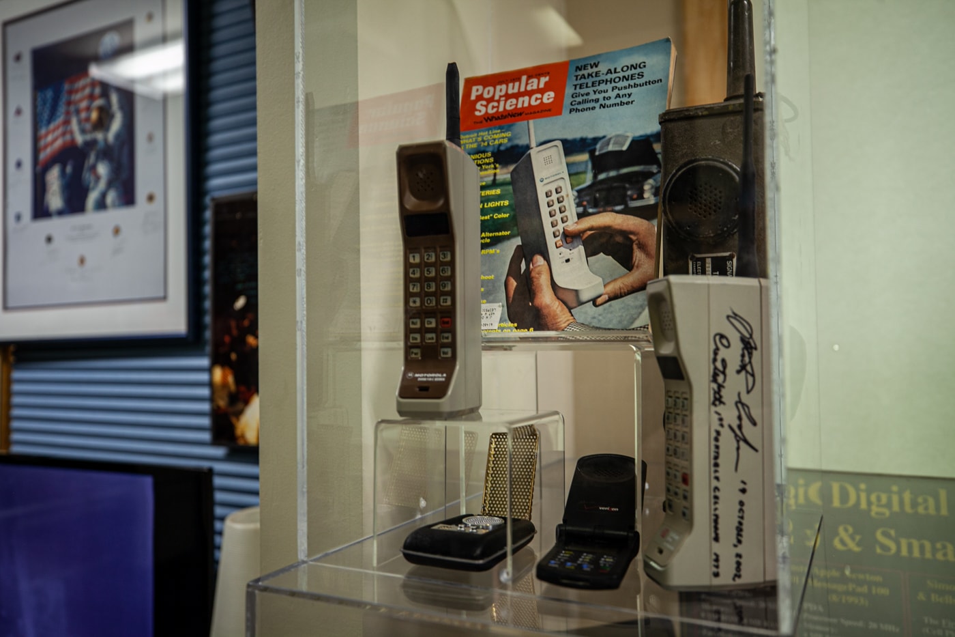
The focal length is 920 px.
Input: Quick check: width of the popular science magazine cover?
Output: 6.9in
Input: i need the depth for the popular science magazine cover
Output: 36.2in
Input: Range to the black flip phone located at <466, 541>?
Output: 30.8in
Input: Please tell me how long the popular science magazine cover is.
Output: 10.8in
